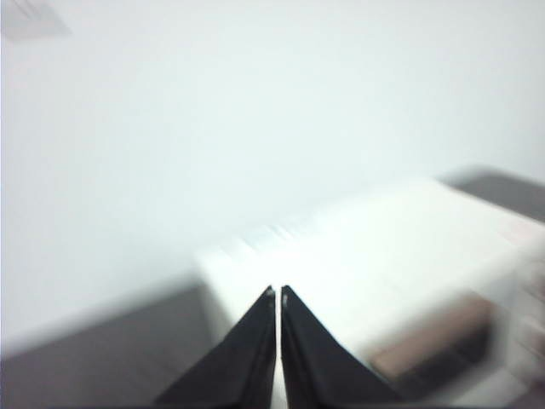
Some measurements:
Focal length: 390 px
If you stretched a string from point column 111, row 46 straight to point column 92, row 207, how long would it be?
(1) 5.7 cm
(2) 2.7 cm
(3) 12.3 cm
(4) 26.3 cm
(4)

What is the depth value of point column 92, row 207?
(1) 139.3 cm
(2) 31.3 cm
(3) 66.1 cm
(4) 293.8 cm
(3)

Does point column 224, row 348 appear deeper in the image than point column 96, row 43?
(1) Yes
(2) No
(2)

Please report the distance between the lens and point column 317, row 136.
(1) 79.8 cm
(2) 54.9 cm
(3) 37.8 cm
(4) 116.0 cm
(1)

